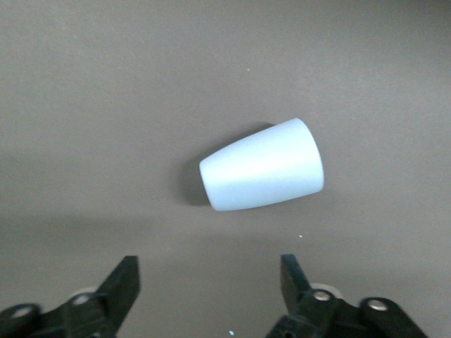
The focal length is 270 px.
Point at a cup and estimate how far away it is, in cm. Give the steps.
Pixel: (263, 166)
Edges: (205, 188), (318, 150)
Apparent size = √((318 - 205)² + (188 - 150)²) = 119 px
Physical size ≈ 10.5 cm
Distance from the camera = focal length × physical size / apparent size = 270 × 10.5 / 119 = 23.8 cm
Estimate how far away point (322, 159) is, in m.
0.325
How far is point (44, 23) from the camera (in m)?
0.250
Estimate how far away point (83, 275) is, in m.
0.303
